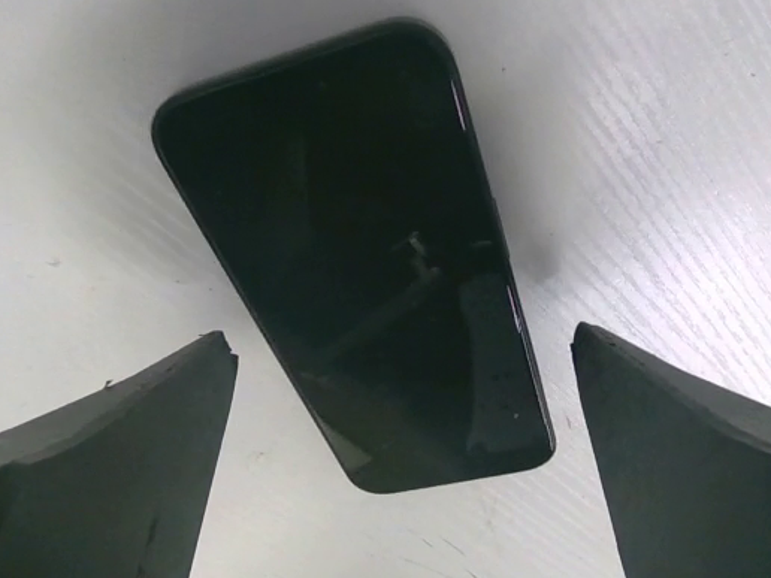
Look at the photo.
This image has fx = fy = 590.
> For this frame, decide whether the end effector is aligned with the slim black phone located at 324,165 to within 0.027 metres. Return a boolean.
False
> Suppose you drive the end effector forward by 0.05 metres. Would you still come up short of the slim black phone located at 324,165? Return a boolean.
False
